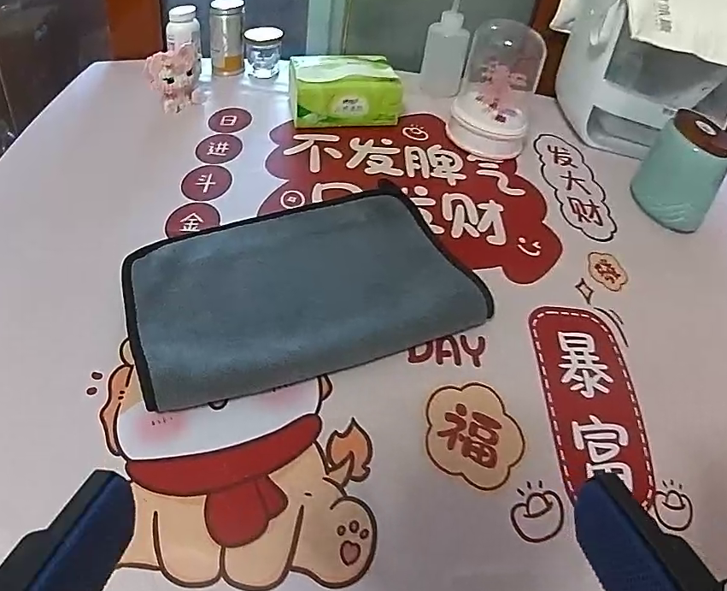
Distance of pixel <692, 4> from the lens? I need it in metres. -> About 0.518 m
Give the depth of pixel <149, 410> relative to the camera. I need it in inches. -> About 13.9 in
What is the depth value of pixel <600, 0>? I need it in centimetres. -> About 57.4 cm
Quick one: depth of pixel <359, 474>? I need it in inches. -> About 14.1 in
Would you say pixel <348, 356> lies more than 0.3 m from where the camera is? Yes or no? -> Yes
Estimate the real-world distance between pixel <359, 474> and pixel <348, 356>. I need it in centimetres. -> About 9.4 cm
